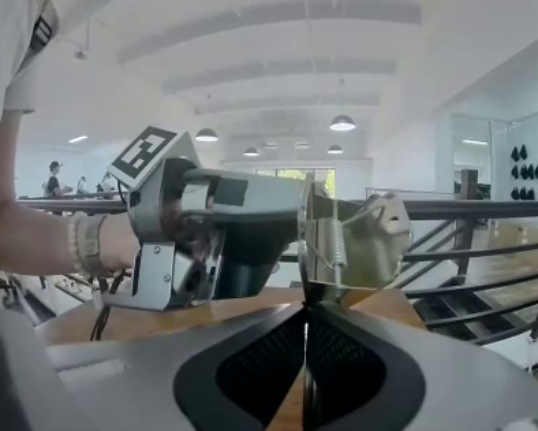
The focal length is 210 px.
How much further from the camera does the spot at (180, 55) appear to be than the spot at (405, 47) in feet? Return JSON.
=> {"value_ft": 3.3}
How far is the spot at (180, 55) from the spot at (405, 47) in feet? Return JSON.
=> {"value_ft": 14.3}
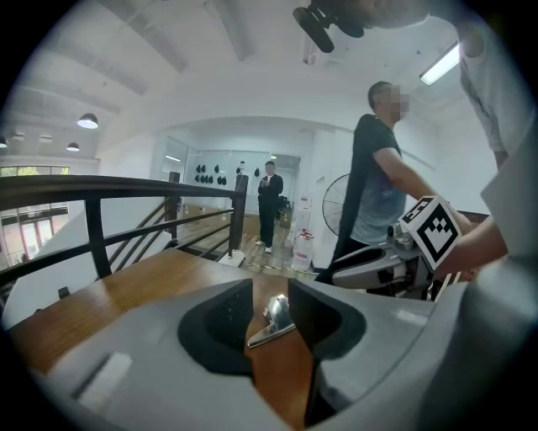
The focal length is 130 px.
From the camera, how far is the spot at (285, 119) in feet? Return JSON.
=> {"value_ft": 4.9}
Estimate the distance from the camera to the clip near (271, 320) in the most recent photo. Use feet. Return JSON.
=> {"value_ft": 0.7}
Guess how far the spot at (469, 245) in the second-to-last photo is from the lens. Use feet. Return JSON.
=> {"value_ft": 5.4}
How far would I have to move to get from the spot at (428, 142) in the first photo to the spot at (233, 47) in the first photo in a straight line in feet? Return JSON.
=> {"value_ft": 12.8}
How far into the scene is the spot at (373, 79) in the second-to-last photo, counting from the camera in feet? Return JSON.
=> {"value_ft": 12.1}
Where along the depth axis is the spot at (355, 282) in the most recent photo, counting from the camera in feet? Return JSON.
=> {"value_ft": 0.5}
